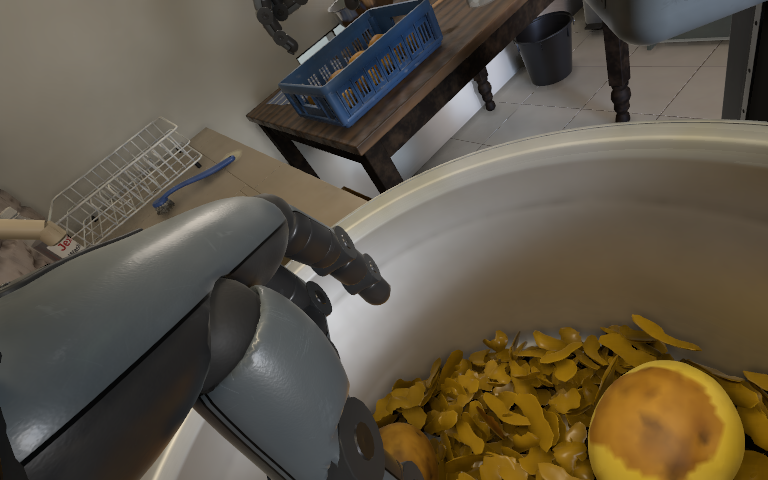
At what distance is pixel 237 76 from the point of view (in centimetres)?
146.5

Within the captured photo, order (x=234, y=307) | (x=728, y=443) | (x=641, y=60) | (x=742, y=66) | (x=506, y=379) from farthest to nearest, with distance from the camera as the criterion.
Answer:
(x=641, y=60), (x=742, y=66), (x=506, y=379), (x=728, y=443), (x=234, y=307)

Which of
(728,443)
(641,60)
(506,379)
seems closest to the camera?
(728,443)

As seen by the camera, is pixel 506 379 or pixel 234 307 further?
pixel 506 379

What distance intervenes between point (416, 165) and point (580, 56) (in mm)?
1060

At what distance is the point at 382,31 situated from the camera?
4.007 ft

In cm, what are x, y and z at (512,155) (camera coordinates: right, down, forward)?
(9.3, -6.1, 28.6)

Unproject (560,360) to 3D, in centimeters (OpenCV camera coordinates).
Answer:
(13.8, 9.4, 31.1)

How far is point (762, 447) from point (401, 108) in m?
0.856

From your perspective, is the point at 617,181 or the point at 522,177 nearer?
the point at 617,181

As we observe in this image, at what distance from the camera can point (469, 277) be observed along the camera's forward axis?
13.59 inches

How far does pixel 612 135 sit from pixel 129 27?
1490 millimetres

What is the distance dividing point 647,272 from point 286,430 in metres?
0.290

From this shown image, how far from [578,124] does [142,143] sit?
176.3cm

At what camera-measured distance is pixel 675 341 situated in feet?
0.892

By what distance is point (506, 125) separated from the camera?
6.647 ft

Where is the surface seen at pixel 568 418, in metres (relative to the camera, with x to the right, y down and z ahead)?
(0.131, 0.126, 0.281)

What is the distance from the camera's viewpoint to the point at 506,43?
1110mm

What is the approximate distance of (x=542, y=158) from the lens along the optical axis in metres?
0.277

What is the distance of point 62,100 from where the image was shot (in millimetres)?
1205

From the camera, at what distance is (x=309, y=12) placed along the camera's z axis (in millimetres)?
1539

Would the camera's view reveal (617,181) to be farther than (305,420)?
Yes

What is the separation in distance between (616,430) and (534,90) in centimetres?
218.9
